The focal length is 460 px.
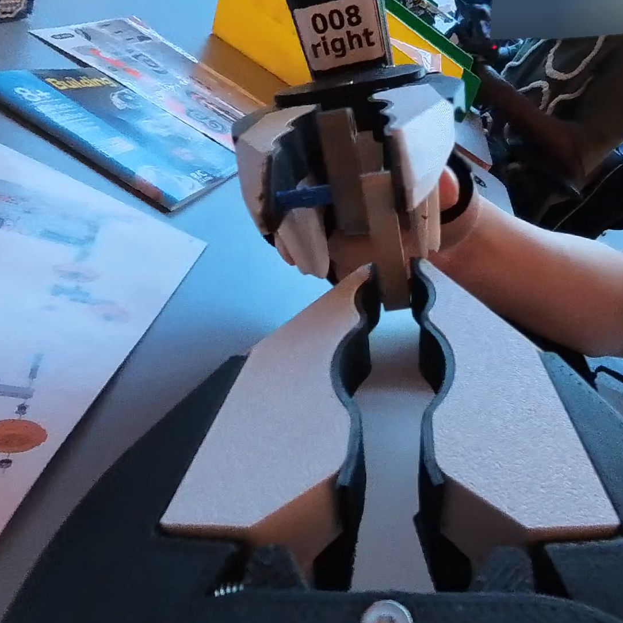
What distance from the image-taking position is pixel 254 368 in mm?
96

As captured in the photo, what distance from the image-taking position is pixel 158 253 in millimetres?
270

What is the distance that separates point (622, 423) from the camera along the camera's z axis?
0.232 ft

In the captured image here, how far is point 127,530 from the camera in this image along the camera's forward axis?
0.071 meters

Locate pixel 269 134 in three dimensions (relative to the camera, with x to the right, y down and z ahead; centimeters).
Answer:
(-1.2, -5.9, 15.9)

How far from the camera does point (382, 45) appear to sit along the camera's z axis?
9.02 inches

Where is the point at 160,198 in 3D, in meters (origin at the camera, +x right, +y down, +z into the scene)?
(-0.085, -0.068, 0.298)

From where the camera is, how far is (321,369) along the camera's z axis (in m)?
0.093

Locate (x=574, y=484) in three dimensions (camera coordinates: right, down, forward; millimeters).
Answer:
(39, 26, 63)

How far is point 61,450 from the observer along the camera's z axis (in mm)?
183

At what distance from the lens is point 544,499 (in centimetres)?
6.2

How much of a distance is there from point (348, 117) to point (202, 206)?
0.219 metres

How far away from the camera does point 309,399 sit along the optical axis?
0.284 ft
